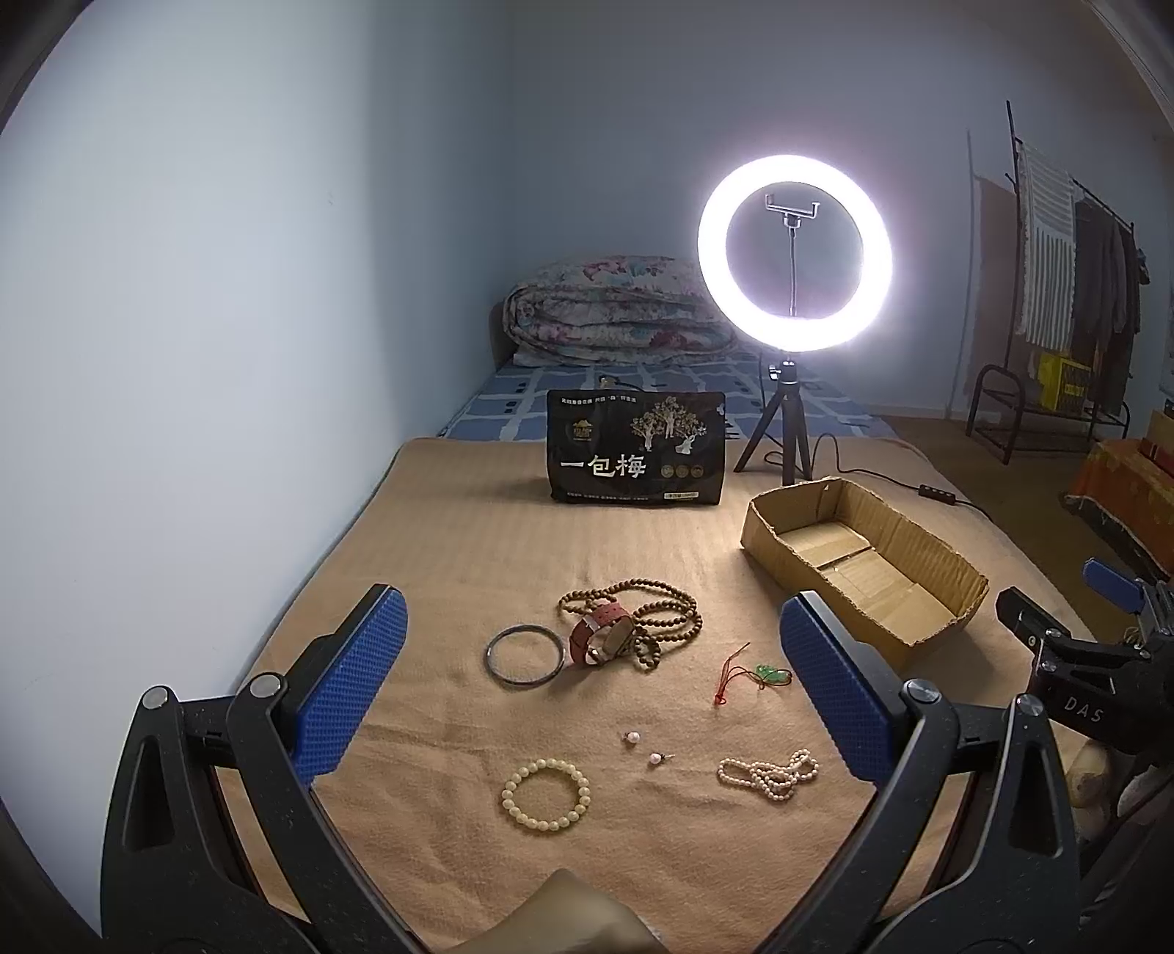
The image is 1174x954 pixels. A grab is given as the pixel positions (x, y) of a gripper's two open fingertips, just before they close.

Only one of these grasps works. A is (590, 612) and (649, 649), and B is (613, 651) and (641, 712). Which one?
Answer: A

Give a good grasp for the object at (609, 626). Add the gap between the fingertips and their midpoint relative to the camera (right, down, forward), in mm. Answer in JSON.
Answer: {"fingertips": [[561, 659], [646, 629]], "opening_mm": 79, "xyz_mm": [14, 152, 360]}

